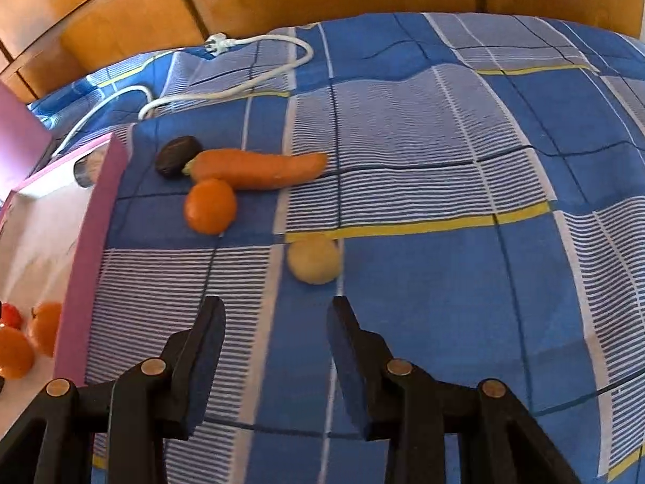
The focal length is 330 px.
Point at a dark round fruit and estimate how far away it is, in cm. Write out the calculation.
Position in the image: (183, 149)
Opposite edges: (160, 174), (193, 136)
Size in pixels = √((193 - 160)² + (174 - 136)²) = 50 px
Actual size ≈ 4.0 cm
Distance = focal length · actual size / size in pixels = 330 · 4.0 / 50 = 26.4 cm
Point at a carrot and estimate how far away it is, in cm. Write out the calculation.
Position in the image: (242, 168)
Opposite edges: (254, 189), (256, 152)
Size in pixels = √((256 - 254)² + (189 - 152)²) = 37 px
Actual size ≈ 2.5 cm
Distance = focal length · actual size / size in pixels = 330 · 2.5 / 37 = 22.3 cm
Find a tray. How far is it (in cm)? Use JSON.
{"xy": [44, 245], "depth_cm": 26.6}
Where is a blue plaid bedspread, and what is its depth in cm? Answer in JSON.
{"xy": [511, 192], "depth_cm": 15.9}
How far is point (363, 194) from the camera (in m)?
0.196
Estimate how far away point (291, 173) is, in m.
0.207
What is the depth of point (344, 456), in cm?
11.1
